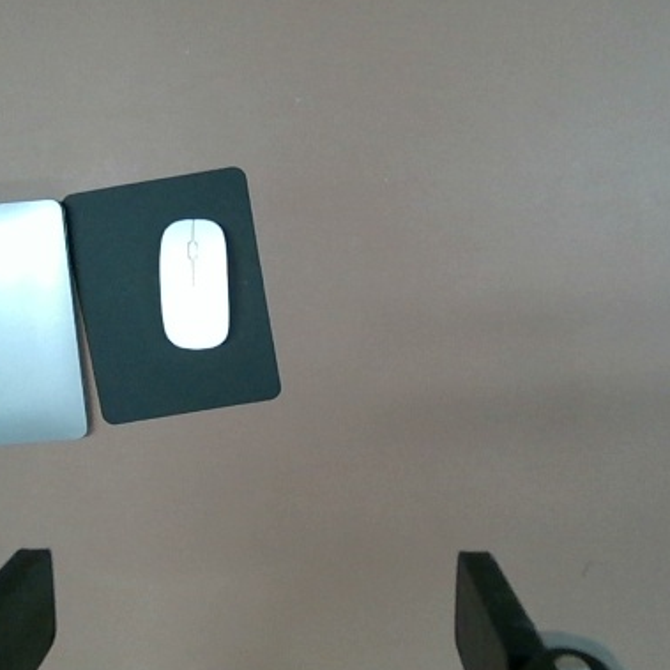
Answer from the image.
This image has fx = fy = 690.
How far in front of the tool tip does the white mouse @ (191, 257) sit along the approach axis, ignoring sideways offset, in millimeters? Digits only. 432
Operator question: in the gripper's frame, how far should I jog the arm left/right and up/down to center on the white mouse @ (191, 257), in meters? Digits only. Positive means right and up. (-0.081, 0.085)
